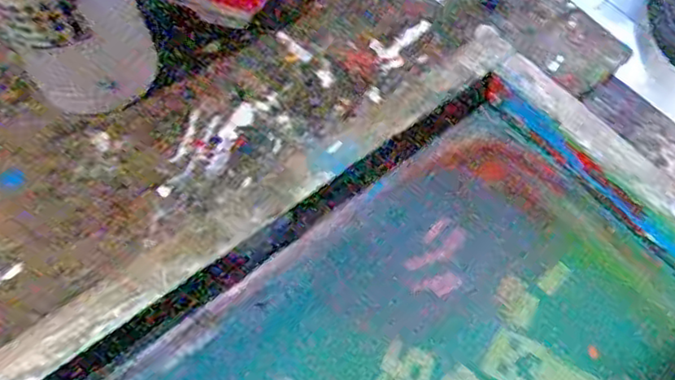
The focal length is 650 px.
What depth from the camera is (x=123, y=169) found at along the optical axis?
49.9 cm

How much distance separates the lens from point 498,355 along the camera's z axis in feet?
1.351

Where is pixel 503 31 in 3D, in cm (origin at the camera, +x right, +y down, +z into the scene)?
(14.7, -14.0, 54.7)

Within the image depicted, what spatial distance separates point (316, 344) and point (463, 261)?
0.357ft

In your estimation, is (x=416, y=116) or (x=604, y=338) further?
(x=416, y=116)

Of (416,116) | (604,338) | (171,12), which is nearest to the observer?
(604,338)

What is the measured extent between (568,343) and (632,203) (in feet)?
0.341

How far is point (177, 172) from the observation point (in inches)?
19.41

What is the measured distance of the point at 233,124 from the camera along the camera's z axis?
20.03 inches

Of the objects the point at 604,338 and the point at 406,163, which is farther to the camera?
the point at 406,163

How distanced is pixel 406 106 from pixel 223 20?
0.595 feet

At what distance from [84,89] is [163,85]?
0.054 metres

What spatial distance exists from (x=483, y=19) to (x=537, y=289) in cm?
25.1

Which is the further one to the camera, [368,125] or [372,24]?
[372,24]

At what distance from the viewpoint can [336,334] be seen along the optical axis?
0.428m

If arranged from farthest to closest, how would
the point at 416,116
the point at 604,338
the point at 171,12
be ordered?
1. the point at 171,12
2. the point at 416,116
3. the point at 604,338

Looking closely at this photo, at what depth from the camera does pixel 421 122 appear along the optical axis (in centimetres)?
46.7

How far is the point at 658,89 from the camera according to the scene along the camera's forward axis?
52.07 inches

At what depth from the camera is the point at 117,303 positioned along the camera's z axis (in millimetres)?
404

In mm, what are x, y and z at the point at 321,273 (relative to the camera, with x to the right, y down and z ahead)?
(-7, 53, 445)

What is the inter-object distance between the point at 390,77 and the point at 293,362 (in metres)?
0.231

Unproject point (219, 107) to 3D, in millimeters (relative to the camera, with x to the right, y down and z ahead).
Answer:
(-86, -65, 516)

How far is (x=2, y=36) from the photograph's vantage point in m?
0.440
